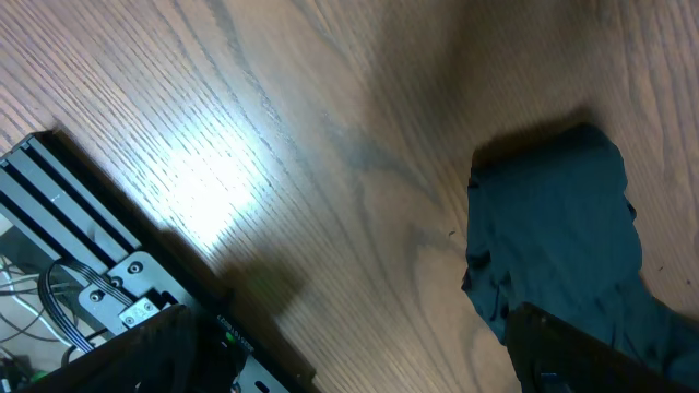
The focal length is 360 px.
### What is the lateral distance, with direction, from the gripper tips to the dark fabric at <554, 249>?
In the left-right direction, the dark fabric at <554, 249> is displaced from the claw by 161 millimeters right.

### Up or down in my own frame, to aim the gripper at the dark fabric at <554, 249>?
For pointing at the dark fabric at <554, 249>, the required vertical shift in the gripper's frame is down.

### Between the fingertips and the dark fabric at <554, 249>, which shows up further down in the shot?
In the shot, the fingertips appear further down.

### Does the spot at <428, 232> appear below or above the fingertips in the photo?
The spot at <428, 232> appears above the fingertips in the photo.

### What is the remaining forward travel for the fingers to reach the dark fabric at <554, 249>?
Ignoring sideways offset, the dark fabric at <554, 249> is ahead of the fingertips along the approach axis by 163 millimeters.

